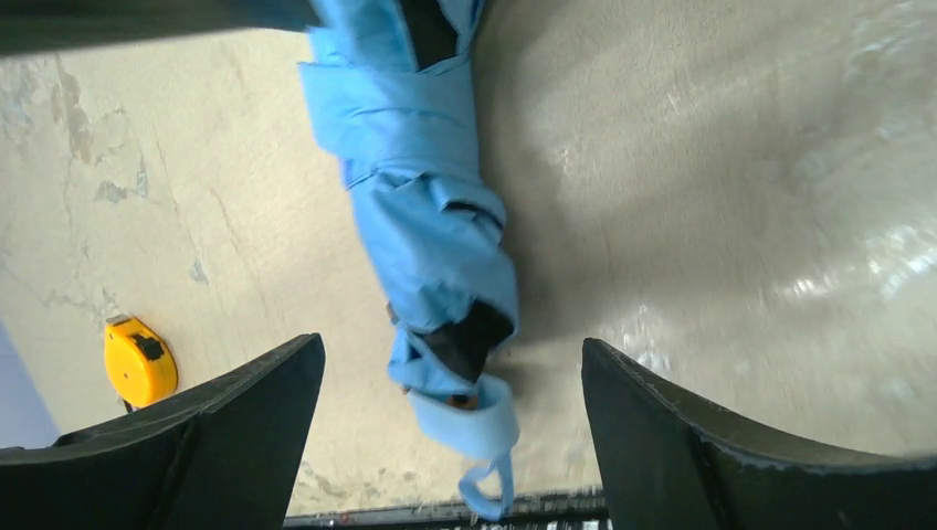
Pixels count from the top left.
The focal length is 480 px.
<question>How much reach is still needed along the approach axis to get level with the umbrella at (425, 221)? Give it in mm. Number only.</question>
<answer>33</answer>
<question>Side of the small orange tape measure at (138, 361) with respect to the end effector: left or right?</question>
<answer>left</answer>
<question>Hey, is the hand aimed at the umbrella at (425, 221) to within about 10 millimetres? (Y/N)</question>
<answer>N</answer>
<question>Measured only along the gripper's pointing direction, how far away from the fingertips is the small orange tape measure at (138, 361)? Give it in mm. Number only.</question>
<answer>93</answer>
